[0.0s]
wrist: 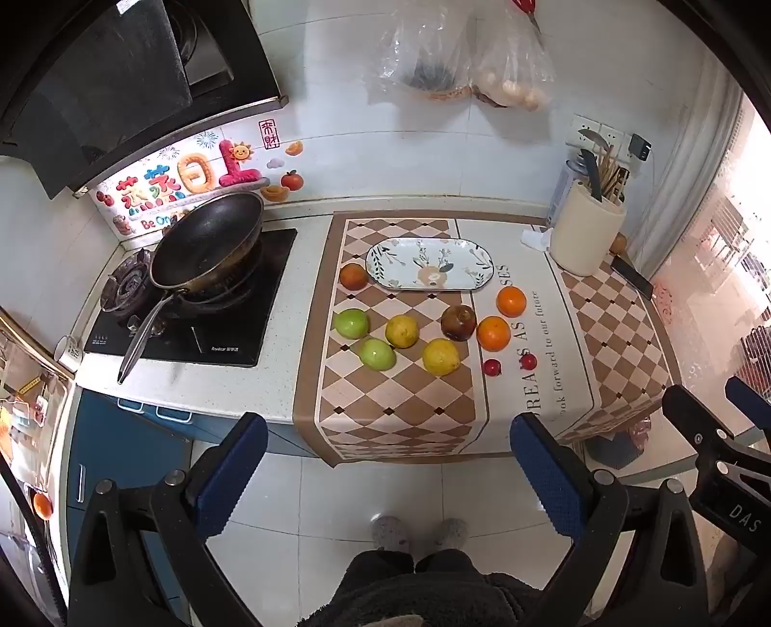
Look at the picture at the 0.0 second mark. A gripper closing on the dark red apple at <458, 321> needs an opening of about 7 cm.
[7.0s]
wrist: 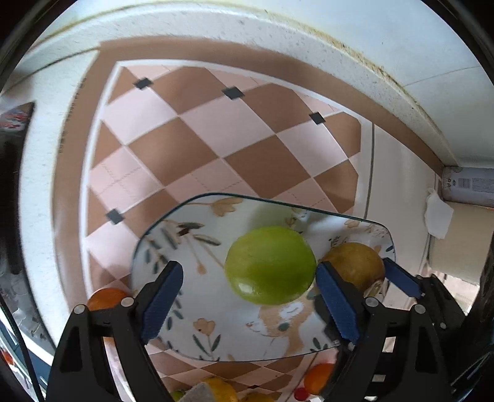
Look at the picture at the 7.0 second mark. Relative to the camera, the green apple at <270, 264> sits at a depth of 11 cm.
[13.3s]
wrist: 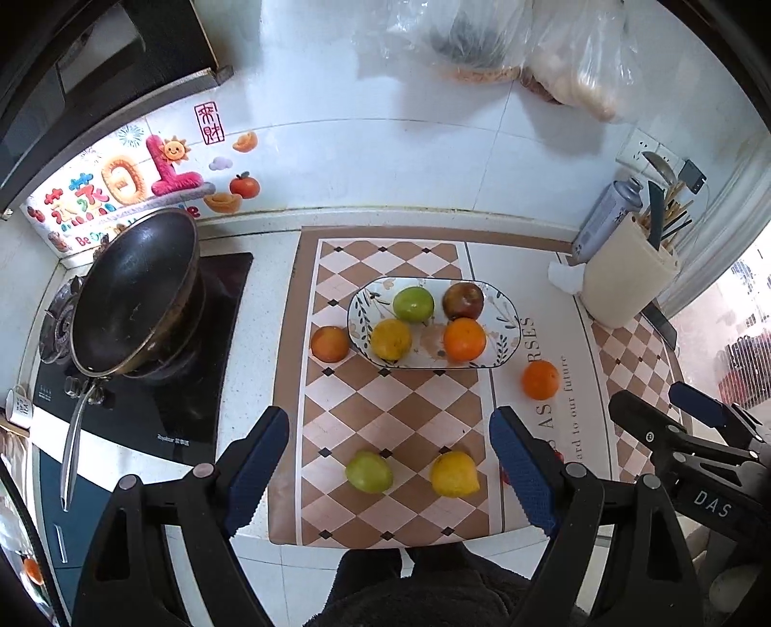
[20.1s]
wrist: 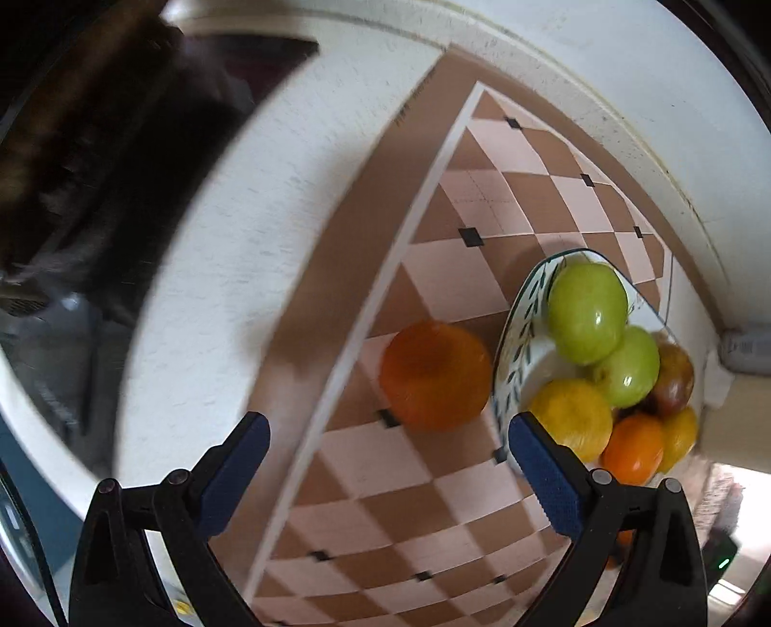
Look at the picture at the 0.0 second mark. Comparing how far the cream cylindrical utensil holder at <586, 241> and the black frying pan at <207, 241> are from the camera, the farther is the black frying pan.
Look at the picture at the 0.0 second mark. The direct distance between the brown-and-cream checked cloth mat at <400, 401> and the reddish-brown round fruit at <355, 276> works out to 26 cm.
